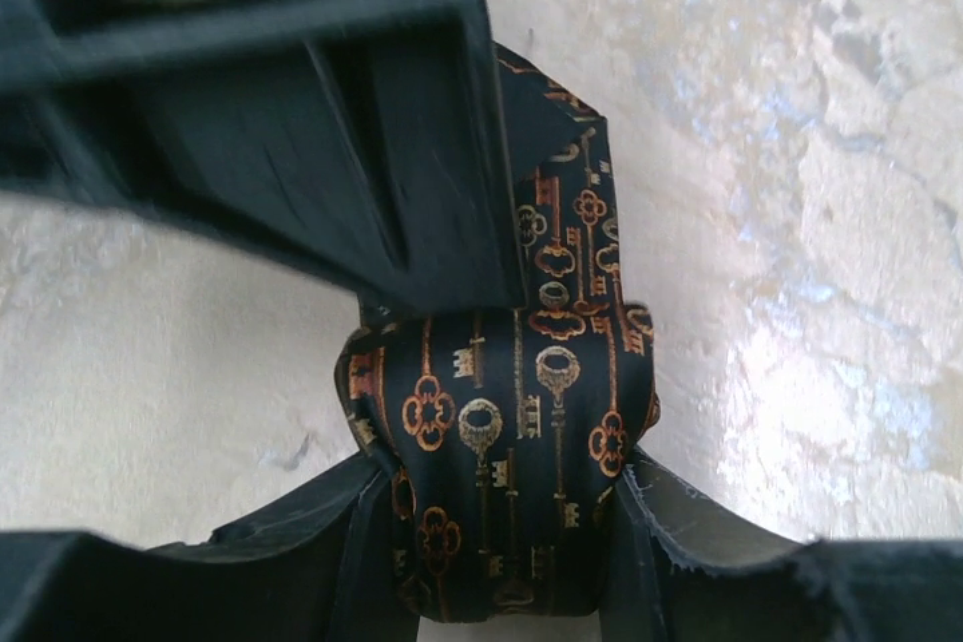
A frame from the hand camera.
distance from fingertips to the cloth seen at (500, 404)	4 cm.
